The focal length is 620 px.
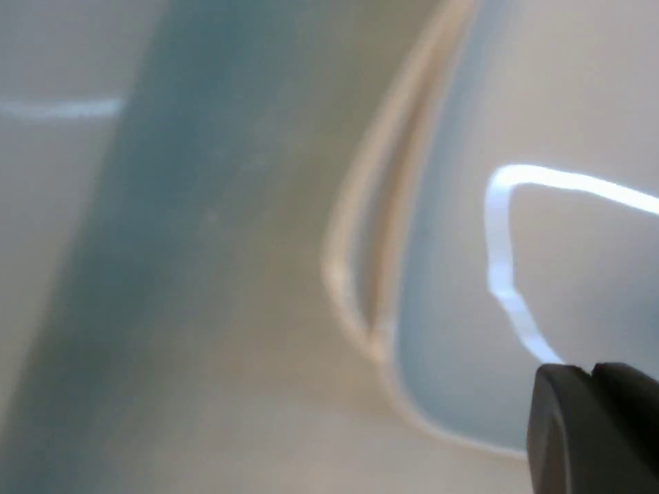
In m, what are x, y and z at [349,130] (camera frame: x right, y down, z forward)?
(0.007, -0.043, 0.226)

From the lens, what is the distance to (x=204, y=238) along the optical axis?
0.223m

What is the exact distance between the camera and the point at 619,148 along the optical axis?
191 millimetres

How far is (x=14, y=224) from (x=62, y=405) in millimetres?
65

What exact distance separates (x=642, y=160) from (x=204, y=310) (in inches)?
6.10

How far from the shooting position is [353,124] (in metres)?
0.226

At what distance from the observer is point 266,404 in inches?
9.09

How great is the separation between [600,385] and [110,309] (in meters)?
0.169

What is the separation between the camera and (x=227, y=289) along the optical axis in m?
0.226

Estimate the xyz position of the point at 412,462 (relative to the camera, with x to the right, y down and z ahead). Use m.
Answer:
(0.032, 0.085, 0.241)

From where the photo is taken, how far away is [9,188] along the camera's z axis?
210mm

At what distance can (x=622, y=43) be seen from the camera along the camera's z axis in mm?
185

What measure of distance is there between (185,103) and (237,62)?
2.3 cm

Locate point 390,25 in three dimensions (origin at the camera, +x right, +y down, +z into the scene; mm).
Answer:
(22, -79, 222)

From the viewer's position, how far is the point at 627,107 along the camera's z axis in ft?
0.621

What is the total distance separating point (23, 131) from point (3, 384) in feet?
0.284

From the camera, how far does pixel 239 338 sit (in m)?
0.228

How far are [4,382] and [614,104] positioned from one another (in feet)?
0.720
